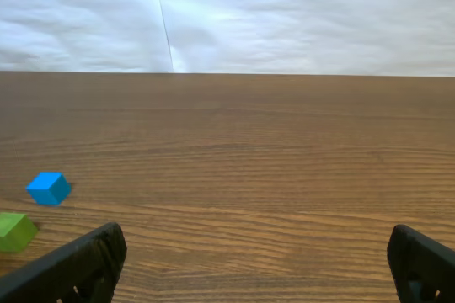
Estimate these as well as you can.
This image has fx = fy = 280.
Would you say the gripper sits to the left of the green cube near (11, 231)? (Y/N)
N.
Is the blue cube near (49, 188) located at a straight-line distance greater than 50 cm from the gripper's fingertips? (Y/N)
N.
